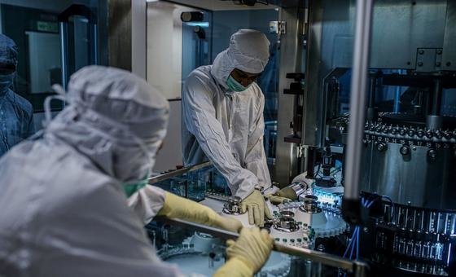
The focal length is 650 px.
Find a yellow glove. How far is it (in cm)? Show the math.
Location: (196, 213)
Edges: (164, 203), (241, 227)
Size in the image = √((241 - 164)² + (227 - 203)²) = 81 px
Physical size ≈ 29.0 cm
Distance from the camera = focal length × physical size / size in the image = 650 × 29.0 / 81 = 232.7 cm
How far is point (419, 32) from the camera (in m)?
2.418
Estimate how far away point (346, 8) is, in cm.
268.1
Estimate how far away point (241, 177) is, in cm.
273.8
